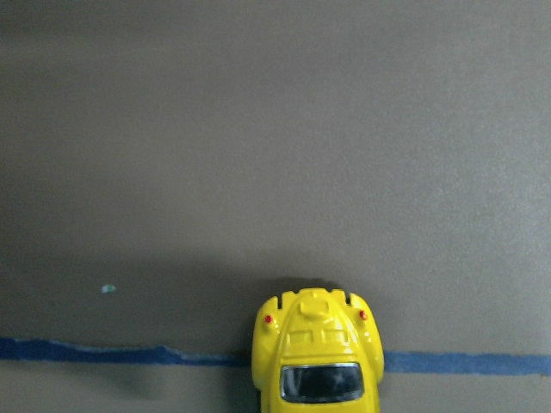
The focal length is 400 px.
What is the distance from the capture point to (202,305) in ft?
0.52

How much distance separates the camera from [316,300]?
14.0cm

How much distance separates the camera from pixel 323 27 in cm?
13.6

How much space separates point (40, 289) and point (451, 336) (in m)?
0.16

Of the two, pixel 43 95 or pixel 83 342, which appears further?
pixel 83 342

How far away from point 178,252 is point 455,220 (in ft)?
0.35

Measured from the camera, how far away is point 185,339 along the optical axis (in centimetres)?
16.0

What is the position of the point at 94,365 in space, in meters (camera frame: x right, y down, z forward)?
(-0.074, 0.065, 0.162)

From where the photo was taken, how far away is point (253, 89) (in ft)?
0.46

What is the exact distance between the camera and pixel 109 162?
0.476 ft

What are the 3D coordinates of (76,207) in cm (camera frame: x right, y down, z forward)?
(-7.5, 0.1, 14.9)

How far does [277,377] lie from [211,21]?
0.12 metres

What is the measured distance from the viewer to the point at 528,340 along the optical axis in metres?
0.16

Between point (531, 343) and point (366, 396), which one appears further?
point (531, 343)

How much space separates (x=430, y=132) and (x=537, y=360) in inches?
4.18

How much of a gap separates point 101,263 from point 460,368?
15.0 cm

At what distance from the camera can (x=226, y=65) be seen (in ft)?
0.45

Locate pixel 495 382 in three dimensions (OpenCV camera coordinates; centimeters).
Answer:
(9.1, 7.4, 16.5)

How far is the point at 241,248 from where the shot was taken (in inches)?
6.00

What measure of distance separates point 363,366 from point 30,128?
142 mm
